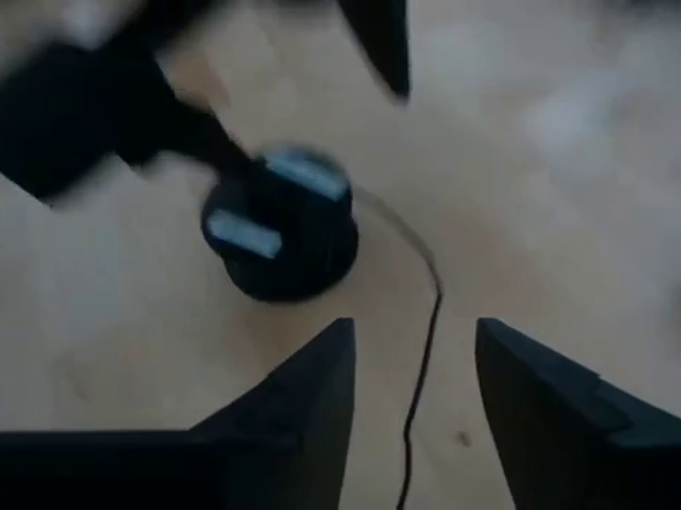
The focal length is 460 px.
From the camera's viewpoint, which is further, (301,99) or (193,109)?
(301,99)

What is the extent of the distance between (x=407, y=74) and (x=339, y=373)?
17.3 centimetres

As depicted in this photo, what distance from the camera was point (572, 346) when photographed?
0.626 feet

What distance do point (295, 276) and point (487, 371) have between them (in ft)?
0.428

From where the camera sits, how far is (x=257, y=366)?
0.205 m

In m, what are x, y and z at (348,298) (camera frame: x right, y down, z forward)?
(0.004, 0.020, 0.217)

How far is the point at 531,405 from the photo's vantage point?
74 mm

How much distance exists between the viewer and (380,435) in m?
0.182

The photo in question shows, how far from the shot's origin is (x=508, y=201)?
0.236m

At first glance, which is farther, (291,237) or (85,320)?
(85,320)

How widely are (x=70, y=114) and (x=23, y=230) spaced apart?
17.5 centimetres

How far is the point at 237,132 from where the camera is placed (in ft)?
0.949

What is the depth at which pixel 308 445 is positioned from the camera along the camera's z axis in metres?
0.060

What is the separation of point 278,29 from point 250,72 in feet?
0.172

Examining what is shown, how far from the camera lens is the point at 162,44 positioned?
0.149 m

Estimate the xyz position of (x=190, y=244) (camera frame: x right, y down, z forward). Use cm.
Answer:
(-7.7, -0.5, 24.6)

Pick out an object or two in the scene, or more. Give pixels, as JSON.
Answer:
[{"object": "cord", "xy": [427, 346]}]

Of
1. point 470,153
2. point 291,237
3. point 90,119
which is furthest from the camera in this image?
point 470,153
